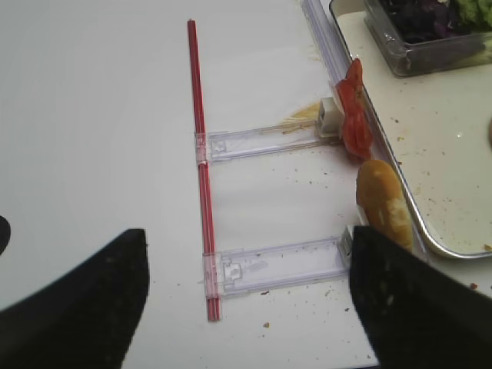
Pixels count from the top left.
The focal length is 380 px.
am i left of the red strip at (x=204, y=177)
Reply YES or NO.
NO

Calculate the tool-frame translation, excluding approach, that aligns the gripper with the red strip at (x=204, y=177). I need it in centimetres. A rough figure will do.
4 centimetres to the left / 8 centimetres down

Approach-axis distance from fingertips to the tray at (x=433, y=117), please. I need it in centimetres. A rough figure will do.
29 centimetres

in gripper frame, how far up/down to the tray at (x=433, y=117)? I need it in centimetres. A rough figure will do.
3 centimetres down

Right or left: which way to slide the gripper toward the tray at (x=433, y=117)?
Right

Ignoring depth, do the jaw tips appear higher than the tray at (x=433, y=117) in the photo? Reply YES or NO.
NO

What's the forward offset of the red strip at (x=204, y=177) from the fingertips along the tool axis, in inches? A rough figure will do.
10 inches

